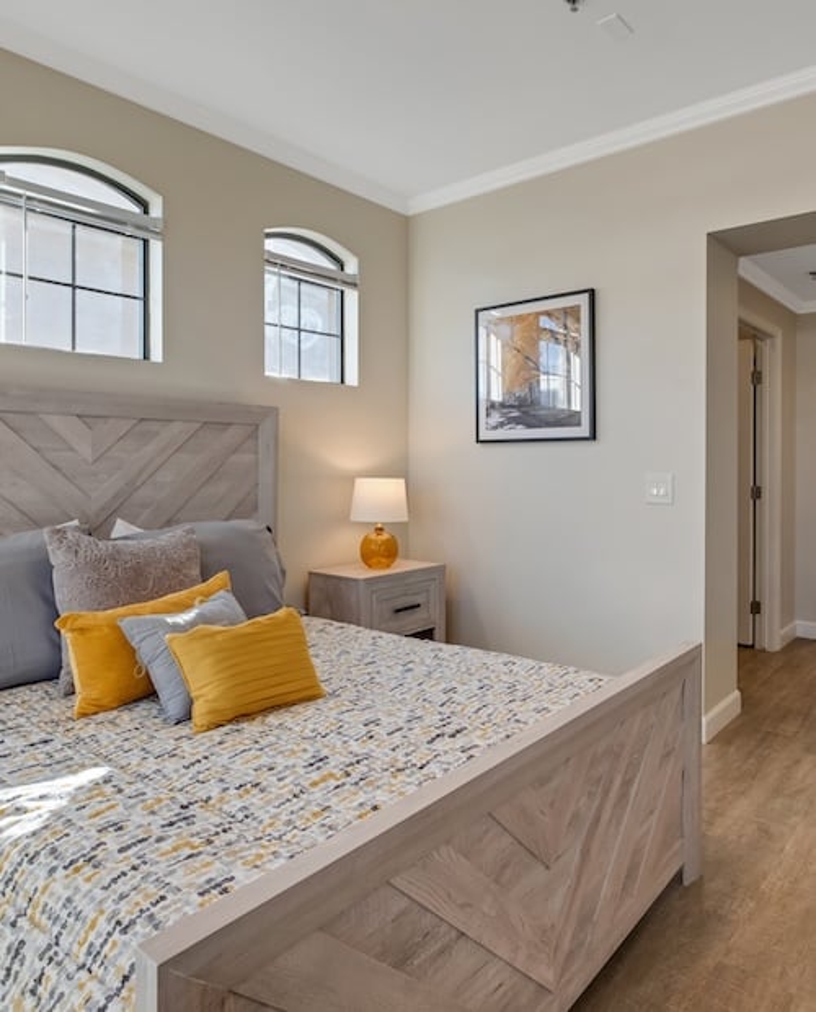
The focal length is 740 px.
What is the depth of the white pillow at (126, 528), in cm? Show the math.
Edge pixels: (110, 531), (143, 531)
True size ≈ 12.1 cm
Apparent size = 143 - 110 = 33 px
Depth = focal length × true size / apparent size = 740 × 12.1 / 33 = 271.3 cm
